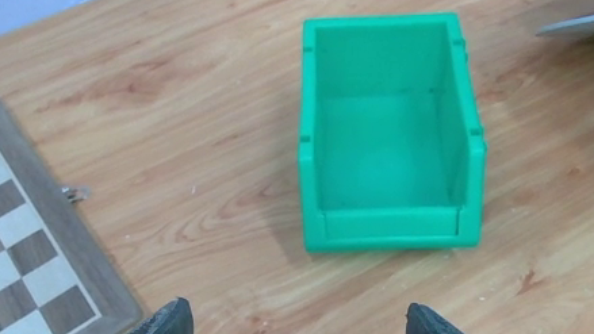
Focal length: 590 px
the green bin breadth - 0.121 m
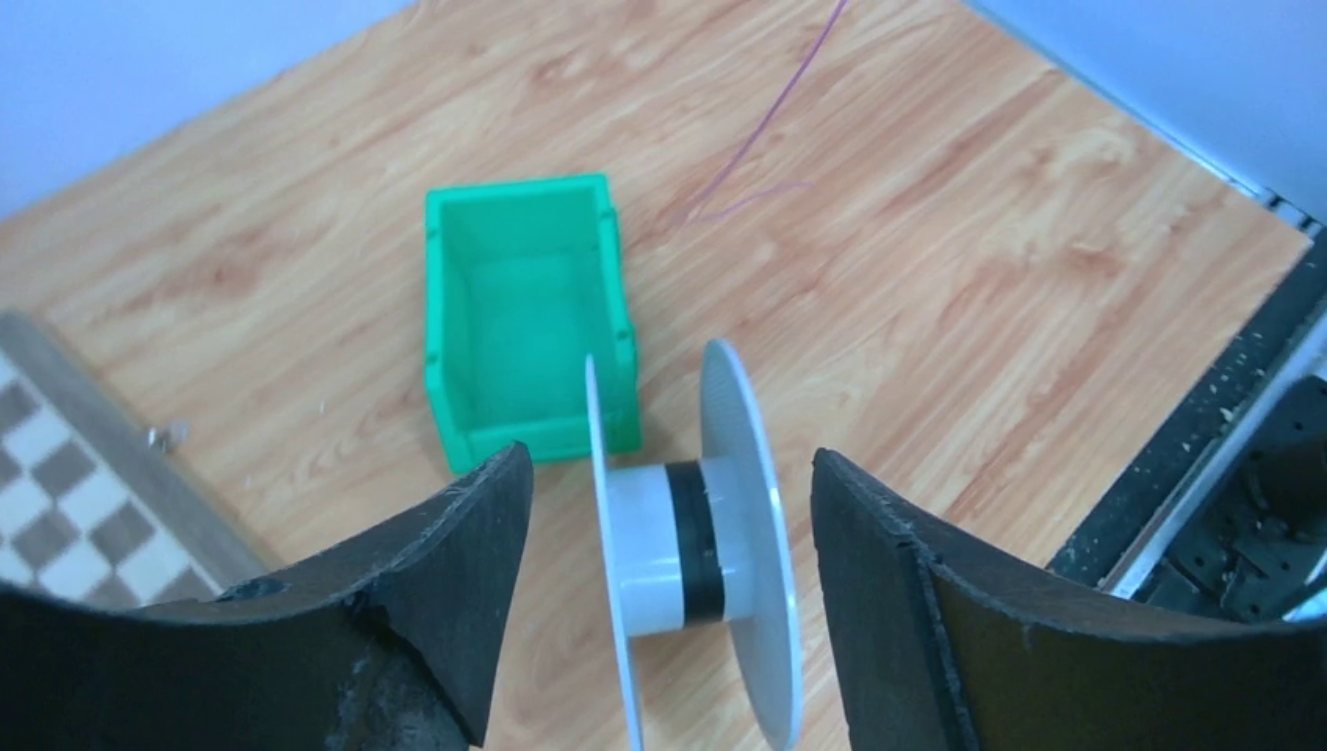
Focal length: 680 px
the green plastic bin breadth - 0.120 m
